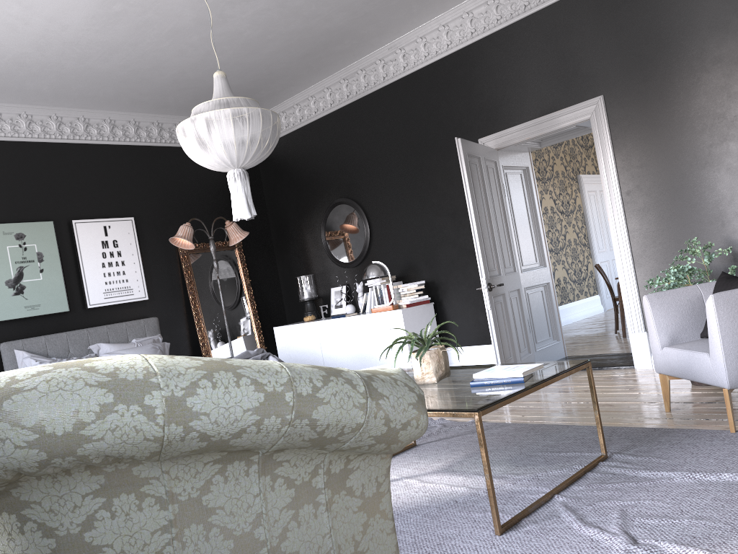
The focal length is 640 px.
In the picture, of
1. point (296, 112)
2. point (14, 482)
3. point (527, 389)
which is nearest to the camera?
point (14, 482)

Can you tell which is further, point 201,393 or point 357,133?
point 357,133

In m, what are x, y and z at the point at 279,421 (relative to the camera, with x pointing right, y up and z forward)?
(-0.19, -0.29, 1.39)

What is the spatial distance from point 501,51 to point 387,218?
7.76 feet

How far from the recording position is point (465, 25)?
21.9ft

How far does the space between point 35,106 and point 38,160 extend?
61 centimetres

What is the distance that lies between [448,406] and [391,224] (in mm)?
5069

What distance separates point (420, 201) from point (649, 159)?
104 inches

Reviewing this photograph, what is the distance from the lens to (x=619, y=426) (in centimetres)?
413

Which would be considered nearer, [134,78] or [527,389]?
[527,389]

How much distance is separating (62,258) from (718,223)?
6808mm

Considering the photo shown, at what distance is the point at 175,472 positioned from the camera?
4.63 feet

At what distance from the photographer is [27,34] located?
5629 millimetres

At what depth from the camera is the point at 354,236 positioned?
8.29 metres

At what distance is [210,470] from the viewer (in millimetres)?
1460

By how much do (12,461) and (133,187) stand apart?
24.8 feet

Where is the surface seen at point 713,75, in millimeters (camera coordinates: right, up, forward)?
(2802, 1741, 5193)

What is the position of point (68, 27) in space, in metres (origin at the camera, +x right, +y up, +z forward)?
(-2.65, 2.31, 5.63)

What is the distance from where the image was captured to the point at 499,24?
6.45m

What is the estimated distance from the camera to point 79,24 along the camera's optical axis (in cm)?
563

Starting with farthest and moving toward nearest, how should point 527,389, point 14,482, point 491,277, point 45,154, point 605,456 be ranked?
point 45,154 → point 491,277 → point 605,456 → point 527,389 → point 14,482

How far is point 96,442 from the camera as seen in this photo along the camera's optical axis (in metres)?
1.18
